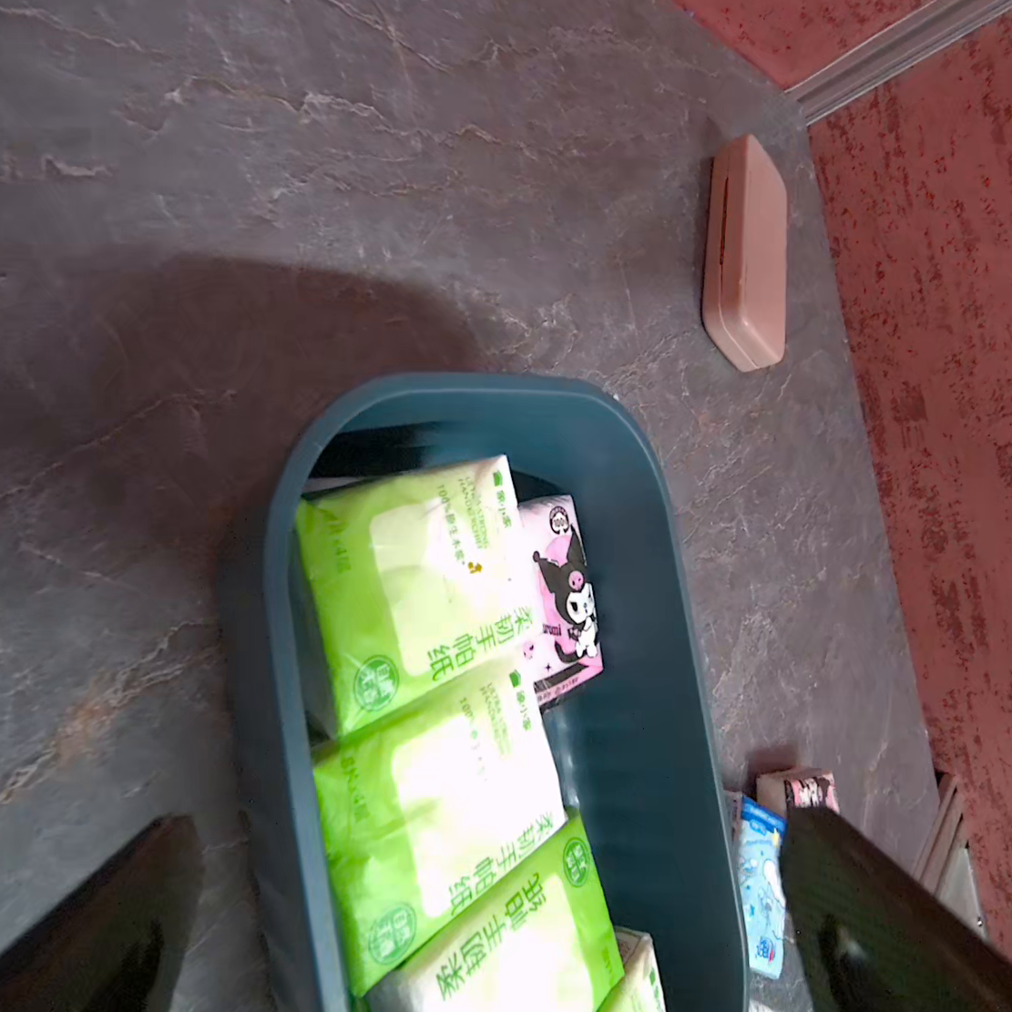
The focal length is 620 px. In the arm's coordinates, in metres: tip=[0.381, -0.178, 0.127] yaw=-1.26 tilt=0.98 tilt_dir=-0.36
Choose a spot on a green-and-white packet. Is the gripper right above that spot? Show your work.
Green-and-white packet: at (514, 974)
Going straight down, the gripper lands at: (312, 785)
Error right in the picture: about 0.059 m
Error up in the picture: about -0.051 m
Picture right, in the arm's axes = (cos(yaw), sin(yaw)) = (cos(-1.26), sin(-1.26)) = (0.306, -0.952)
Picture up, in the arm's axes = (-sin(yaw), cos(yaw)) = (0.952, 0.306)
Move = error right * picture right + error up * picture up = 0.059 * (0.306, -0.952) + (-0.051) * (0.952, 0.306) = (-0.030, -0.072) m
Target = tip + move = (0.381, -0.178) + (-0.030, -0.072) = (0.351, -0.250) m
Length of the move = sqrt((-0.030)^2 + (-0.072)^2) = 0.078 m
Lined up (within 0.02 m)? 0.078 >= 0.02, so no
